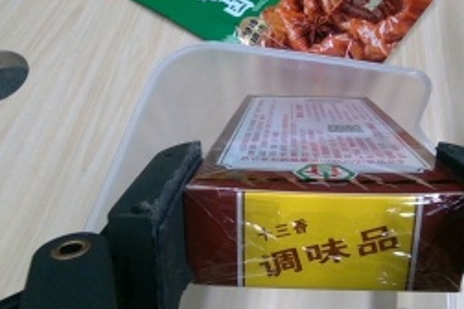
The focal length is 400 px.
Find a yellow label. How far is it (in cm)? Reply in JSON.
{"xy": [324, 241], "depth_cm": 8.0}
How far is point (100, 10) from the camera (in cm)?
31.8
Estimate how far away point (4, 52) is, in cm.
29.5
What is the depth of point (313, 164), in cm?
9.2
